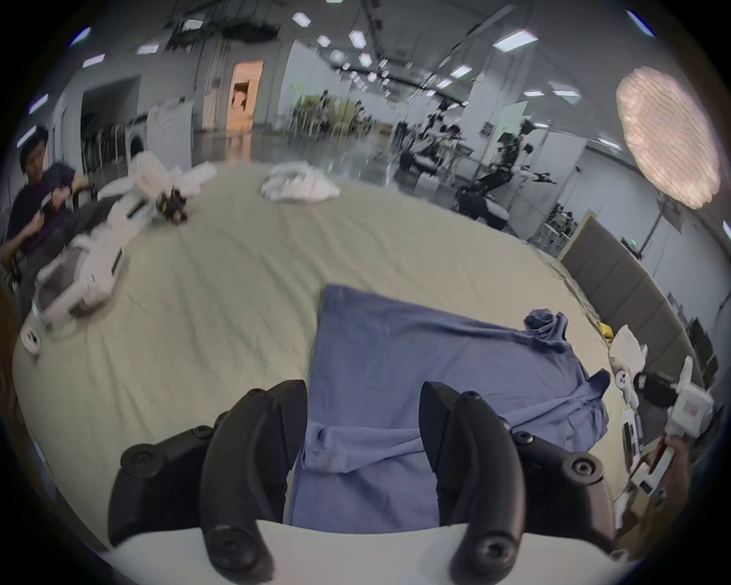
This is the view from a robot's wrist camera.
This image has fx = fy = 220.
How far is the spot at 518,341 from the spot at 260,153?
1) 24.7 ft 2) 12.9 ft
2
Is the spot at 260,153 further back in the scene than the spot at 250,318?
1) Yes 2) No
1
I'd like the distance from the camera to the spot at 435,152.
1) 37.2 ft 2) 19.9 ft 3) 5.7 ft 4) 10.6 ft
4
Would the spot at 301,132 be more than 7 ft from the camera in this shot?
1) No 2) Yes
2
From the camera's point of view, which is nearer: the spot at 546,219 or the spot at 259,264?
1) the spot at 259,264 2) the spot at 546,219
1
